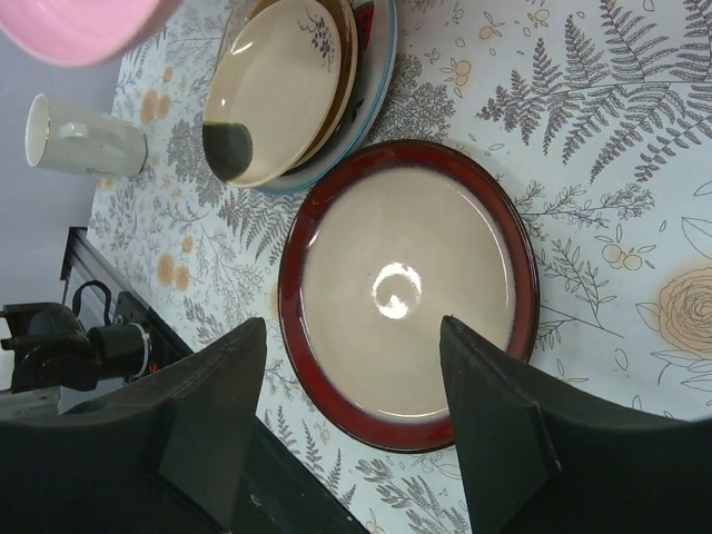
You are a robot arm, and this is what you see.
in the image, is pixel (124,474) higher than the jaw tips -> No.
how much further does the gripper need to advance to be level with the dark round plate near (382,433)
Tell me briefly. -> Around 0.023 meters forward.
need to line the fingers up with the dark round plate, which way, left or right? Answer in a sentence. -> I'd say right.
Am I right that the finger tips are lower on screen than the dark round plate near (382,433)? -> No.
